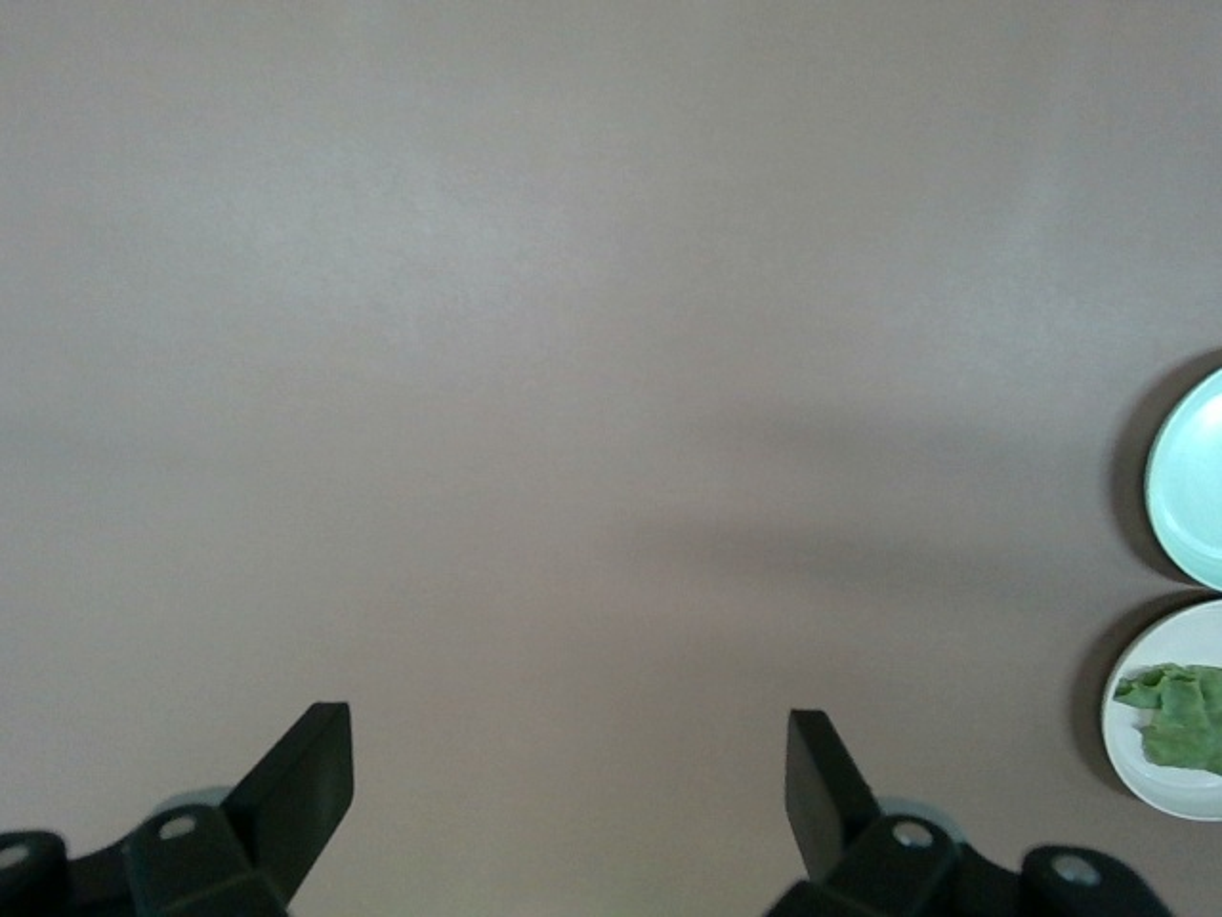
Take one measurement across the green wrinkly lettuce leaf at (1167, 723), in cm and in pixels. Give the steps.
Real size ≈ 8.5 cm
Edges: (1167, 663), (1167, 765)
Apparent size = 765 − 663 = 102 px
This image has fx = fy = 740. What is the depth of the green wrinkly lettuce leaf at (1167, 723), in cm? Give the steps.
Distance from the camera = focal length × real size / apparent size = 740 × 8.5 / 102 = 61.7 cm
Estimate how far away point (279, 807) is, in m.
0.120
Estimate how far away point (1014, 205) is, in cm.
55.8
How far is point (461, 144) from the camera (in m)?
0.554
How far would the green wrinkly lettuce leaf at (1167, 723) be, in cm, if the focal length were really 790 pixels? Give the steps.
Distance from the camera = focal length × real size / apparent size = 790 × 8.5 / 102 = 65.8 cm
